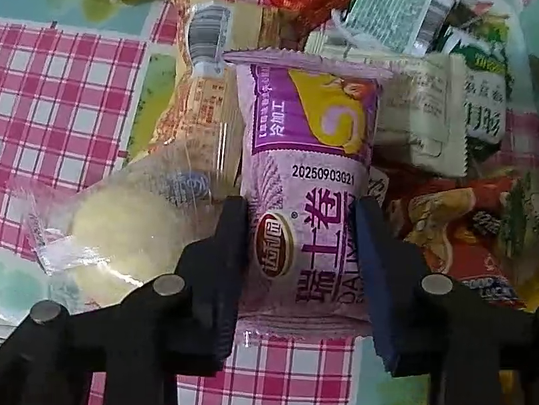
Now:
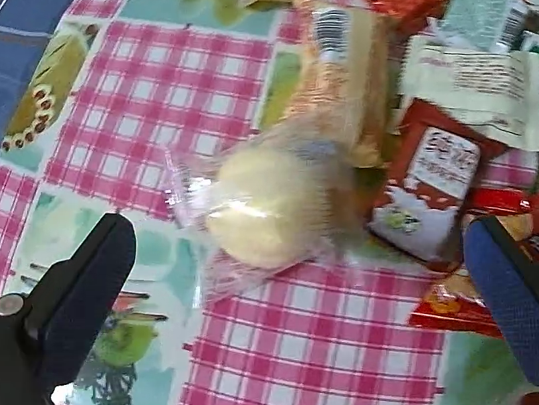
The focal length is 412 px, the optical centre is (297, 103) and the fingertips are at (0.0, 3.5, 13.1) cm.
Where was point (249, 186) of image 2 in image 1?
[105, 240]
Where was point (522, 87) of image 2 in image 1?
[441, 98]
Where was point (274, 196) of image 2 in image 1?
[134, 253]
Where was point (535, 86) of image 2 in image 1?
[457, 96]
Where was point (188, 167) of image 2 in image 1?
[51, 200]
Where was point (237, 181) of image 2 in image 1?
[92, 233]
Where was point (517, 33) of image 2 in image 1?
[438, 29]
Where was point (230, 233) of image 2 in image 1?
[95, 288]
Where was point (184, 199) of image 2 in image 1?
[48, 240]
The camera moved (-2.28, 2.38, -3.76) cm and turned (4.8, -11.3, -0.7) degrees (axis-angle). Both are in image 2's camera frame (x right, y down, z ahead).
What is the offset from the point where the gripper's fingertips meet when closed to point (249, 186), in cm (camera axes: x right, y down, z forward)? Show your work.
In image 1: (105, 240)
Lens distortion: too large to triangulate
Estimated depth ≈ 17.4 cm
Right of the camera = (x − centre x) × depth / focal length = (249 − 297) × 17.4 / 412 = -2.0 cm
Down from the camera = (y − centre y) × depth / focal length = (186 − 103) × 17.4 / 412 = 3.5 cm
From the fingertips = (right, down, depth) − fingertips = (-2.0, 3.5, 17.4) − (0.0, 3.5, 13.1) = (-2.0, 0.0, 4.3) cm
Between the fingers? no
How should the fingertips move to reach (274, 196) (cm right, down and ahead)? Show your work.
In image 1: (134, 253)
Lens distortion: too large to triangulate
Estimated depth ≈ 17.1 cm
Right of the camera = (x − centre x) × depth / focal length = (274 − 297) × 17.1 / 412 = -1.0 cm
Down from the camera = (y − centre y) × depth / focal length = (196 − 103) × 17.1 / 412 = 3.9 cm
From the fingertips = (right, down, depth) − fingertips = (-1.0, 3.9, 17.1) − (0.0, 3.5, 13.1) = (-1.0, 0.4, 4.0) cm
Between the fingers? no
